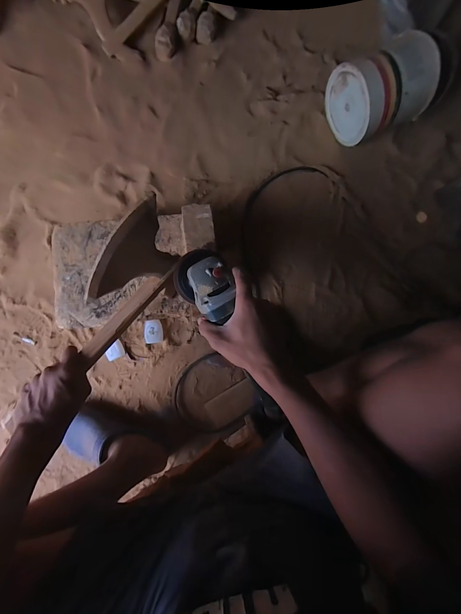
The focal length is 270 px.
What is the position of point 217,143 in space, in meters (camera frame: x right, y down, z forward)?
(-0.036, -0.441, 0.724)

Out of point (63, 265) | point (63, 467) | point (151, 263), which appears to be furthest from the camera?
point (63, 467)

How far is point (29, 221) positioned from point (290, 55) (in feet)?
2.711

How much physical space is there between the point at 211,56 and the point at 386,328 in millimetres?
866

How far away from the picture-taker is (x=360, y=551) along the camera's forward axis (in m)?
0.276

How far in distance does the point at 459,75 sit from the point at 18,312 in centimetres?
125.1

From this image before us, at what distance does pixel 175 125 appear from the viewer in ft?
2.345

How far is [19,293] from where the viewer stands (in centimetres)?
66.9

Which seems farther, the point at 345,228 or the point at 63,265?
the point at 345,228

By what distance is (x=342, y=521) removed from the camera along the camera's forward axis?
0.967ft

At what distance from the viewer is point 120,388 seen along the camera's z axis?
671 millimetres

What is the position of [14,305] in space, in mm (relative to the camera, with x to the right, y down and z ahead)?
(-534, -4, 666)

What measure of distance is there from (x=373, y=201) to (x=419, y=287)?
0.868 ft

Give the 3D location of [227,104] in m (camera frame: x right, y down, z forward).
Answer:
(-0.007, -0.550, 0.728)

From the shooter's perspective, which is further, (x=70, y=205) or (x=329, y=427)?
(x=70, y=205)

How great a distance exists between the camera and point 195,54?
720 mm

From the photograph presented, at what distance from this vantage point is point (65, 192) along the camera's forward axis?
0.683m

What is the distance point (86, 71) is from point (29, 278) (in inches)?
21.88

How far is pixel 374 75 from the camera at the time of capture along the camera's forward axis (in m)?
0.588

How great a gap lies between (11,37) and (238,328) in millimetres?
981

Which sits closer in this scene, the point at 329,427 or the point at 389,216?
the point at 329,427

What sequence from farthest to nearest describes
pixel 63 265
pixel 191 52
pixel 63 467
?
1. pixel 191 52
2. pixel 63 467
3. pixel 63 265

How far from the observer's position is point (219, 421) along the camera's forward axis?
26.21 inches
